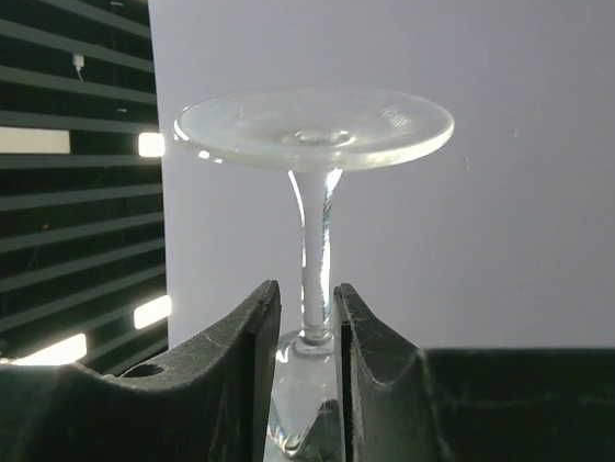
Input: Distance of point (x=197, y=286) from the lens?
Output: The camera is 652mm from point (x=197, y=286).
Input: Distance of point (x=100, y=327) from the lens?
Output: The camera is 2235mm from point (x=100, y=327).
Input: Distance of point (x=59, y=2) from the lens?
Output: The camera is 1794mm from point (x=59, y=2).
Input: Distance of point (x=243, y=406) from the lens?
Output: The camera is 90mm from point (x=243, y=406).
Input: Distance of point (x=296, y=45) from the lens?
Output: The camera is 492mm from point (x=296, y=45).
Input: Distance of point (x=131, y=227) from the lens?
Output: The camera is 2339mm from point (x=131, y=227).
